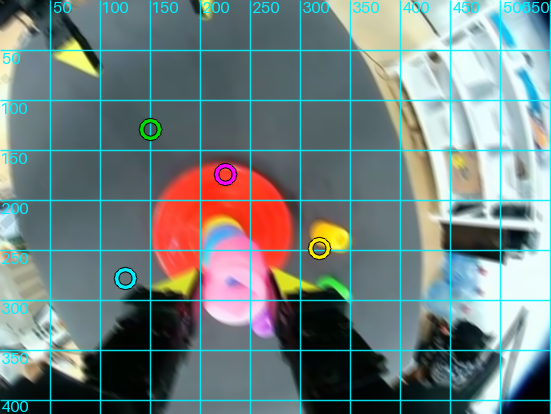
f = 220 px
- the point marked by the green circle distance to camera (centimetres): 23.3
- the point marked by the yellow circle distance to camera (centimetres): 30.5
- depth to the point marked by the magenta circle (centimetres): 24.4
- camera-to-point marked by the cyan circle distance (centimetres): 23.4
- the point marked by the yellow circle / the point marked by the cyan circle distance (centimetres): 27.2
